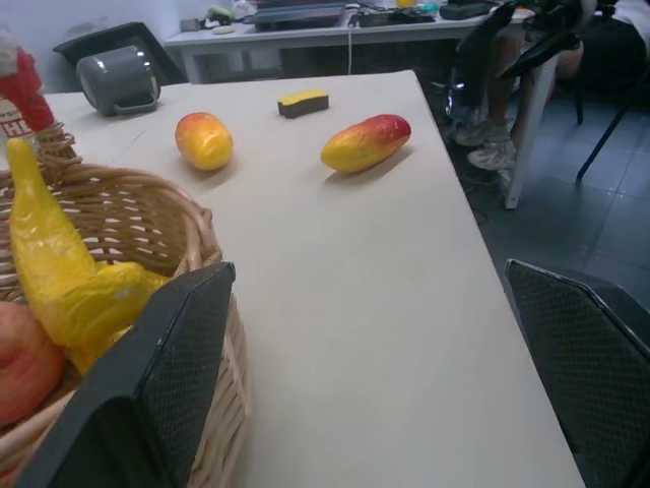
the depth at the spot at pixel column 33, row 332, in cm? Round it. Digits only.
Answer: 19
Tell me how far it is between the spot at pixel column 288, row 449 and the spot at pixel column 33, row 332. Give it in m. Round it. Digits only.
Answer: 0.13
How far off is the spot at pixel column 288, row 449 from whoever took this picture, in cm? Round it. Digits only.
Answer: 19
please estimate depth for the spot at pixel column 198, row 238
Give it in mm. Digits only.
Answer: 189
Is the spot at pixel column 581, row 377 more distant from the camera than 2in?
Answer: yep
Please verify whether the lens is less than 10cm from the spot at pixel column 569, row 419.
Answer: yep
